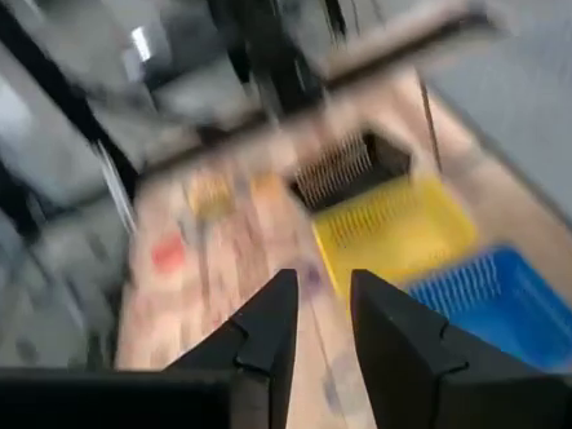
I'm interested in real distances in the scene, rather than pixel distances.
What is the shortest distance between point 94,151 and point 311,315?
535 mm

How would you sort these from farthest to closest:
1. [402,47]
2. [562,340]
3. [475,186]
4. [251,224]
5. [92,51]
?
[92,51], [402,47], [251,224], [475,186], [562,340]

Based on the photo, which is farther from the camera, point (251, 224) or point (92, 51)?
point (92, 51)

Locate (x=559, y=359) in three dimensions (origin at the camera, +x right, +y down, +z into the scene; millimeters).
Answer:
(209, 111, 318)

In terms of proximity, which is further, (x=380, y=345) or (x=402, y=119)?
(x=402, y=119)

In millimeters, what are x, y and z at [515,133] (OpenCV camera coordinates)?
(191, -67, 347)

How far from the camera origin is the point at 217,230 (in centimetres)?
65.9

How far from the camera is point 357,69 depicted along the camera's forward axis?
0.822 metres

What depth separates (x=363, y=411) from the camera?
0.394 m

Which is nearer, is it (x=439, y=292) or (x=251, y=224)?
(x=439, y=292)

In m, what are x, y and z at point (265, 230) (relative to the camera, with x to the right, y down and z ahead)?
(-0.030, 0.024, 0.618)

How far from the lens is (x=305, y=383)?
0.435 metres

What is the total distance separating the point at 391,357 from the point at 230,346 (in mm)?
30

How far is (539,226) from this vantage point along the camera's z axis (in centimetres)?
45.6

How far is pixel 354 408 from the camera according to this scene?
1.307ft

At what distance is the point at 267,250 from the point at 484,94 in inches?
13.01

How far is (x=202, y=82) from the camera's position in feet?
3.684

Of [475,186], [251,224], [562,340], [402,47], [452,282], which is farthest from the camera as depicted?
[402,47]

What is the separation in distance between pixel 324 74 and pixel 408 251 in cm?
48.9

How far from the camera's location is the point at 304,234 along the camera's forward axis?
584 millimetres

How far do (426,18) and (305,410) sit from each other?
2.573ft

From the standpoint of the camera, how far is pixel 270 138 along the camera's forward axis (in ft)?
2.581
